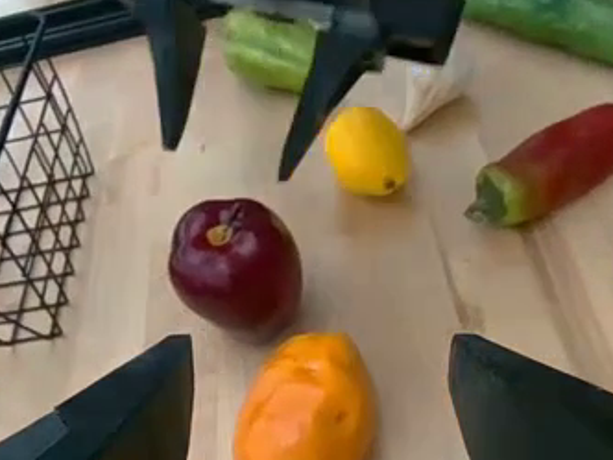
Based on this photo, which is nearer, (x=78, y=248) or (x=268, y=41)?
(x=78, y=248)

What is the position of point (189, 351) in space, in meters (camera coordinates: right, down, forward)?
(-0.021, 0.021, 0.103)

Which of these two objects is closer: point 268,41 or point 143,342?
point 143,342

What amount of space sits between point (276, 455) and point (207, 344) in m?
0.116

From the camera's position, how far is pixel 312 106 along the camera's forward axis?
11.28 inches

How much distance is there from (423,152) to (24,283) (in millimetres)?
296

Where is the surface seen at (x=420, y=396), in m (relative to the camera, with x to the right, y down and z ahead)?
(0.058, 0.086, 0.310)

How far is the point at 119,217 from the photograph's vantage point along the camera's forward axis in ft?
1.443

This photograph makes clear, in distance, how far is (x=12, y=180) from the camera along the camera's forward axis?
49.4 centimetres

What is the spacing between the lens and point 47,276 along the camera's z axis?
41.0cm

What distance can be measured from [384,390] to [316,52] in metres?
0.173

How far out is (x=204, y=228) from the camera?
0.307m

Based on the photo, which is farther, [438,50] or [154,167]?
[154,167]

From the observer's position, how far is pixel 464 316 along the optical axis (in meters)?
0.337

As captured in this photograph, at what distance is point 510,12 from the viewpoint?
48.1cm

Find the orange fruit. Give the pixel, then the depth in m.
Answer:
(303,425), 0.252 m

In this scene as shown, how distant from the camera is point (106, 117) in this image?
0.527 m

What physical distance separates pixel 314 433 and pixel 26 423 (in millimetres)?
193
